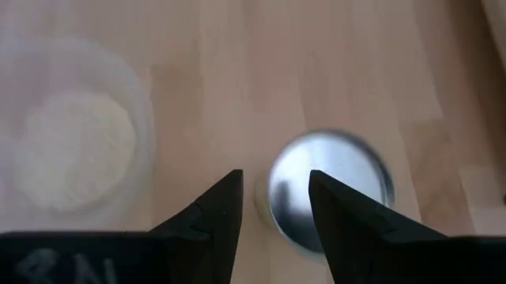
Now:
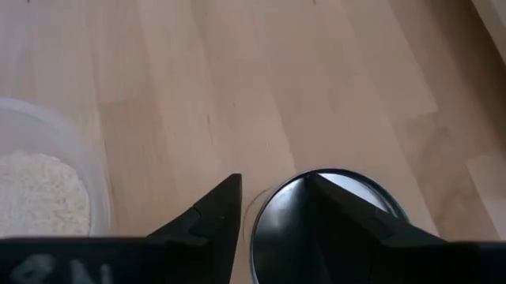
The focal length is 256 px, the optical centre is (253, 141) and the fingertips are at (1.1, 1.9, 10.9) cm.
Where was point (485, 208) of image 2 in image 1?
[469, 210]
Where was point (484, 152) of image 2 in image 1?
[478, 162]
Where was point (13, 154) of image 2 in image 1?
[80, 93]
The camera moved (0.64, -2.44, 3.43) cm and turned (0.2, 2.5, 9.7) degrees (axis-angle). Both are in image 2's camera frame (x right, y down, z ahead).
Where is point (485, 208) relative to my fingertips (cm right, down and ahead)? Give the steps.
Match in image 1: (469, 210)
Lens distortion: small
Without the rotation = (469, 210) rotated by (-0.2, -2.5, -9.7) degrees = (459, 173)
Shift in y = 173 - 208 = -35 px
Pixels from centre = 173 - 141 = 32 px
Depth = (focal length * move down - pixels from centre * move ahead) / shift = (256 * (-2.44) - 32 * 3.43) / (-35) = (-624.64 - 109.76) / (-35) = -734.4 / (-35) = 21.0 cm
Right of the camera: about 19.3 cm
Down from the camera: about 5.6 cm
Offset = (right, down, depth) - fingertips = (19.3, 5.6, 21.0) - (1.1, 1.9, 10.9) = (18.2, 3.7, 10.1) cm
Would the fingertips close on that exact spot? no
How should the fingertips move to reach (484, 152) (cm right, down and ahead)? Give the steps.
Match in image 1: (478, 162)
Lens distortion: small
Without the rotation = (478, 162) rotated by (-0.2, -2.5, -9.7) degrees = (459, 126)
Shift in y = 126 - 152 = -26 px
Pixels from centre = 126 - 141 = -15 px
Depth = (focal length * move down - pixels from centre * move ahead) / shift = (256 * (-2.44) - (-15) * 3.43) / (-26) = (-624.64 - (-51.45)) / (-26) = -573.19 / (-26) = 22.0 cm
Right of the camera: about 20.1 cm
Down from the camera: about 1.0 cm
Offset = (right, down, depth) - fingertips = (20.1, 1.0, 22.0) - (1.1, 1.9, 10.9) = (19.0, -0.9, 11.1) cm
Would the fingertips close on that exact spot? no
